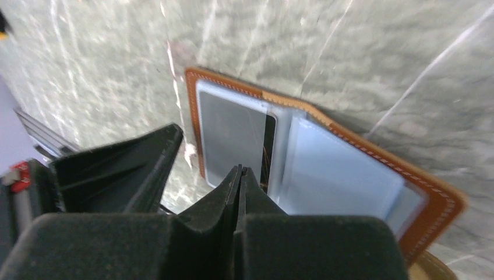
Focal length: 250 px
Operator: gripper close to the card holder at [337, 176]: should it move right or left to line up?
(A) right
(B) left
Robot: (A) right
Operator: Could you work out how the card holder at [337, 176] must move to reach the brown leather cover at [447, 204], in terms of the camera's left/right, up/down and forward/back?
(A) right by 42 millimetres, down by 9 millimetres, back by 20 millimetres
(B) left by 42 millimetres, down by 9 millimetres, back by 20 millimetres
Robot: (A) right by 42 millimetres, down by 9 millimetres, back by 20 millimetres
